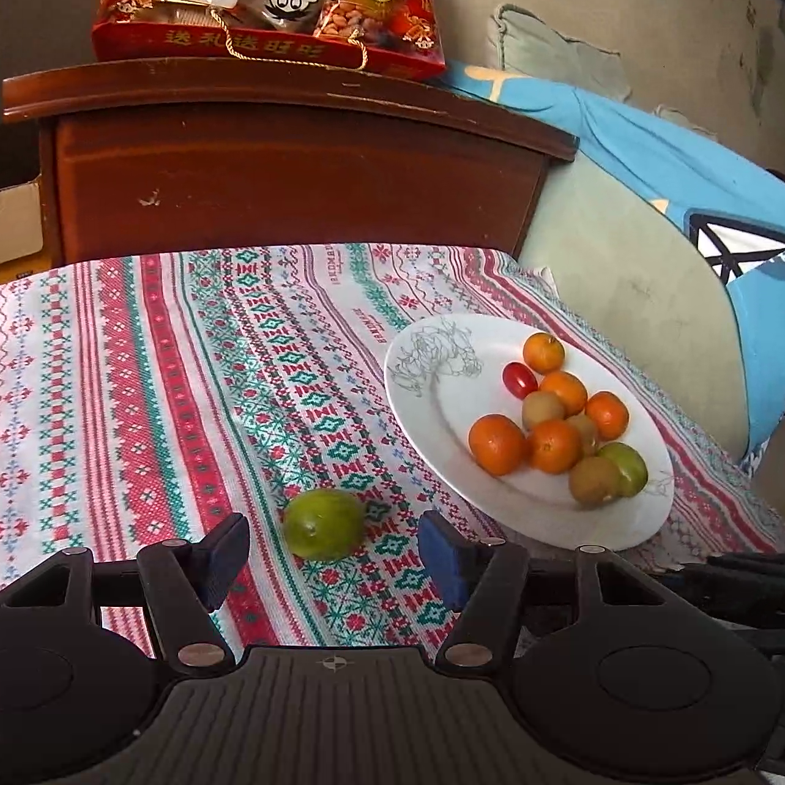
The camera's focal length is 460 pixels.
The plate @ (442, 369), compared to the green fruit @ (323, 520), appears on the right side in the image.
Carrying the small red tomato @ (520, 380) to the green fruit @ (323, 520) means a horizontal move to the left in the frame.
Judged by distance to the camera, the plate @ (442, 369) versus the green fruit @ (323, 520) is farther.
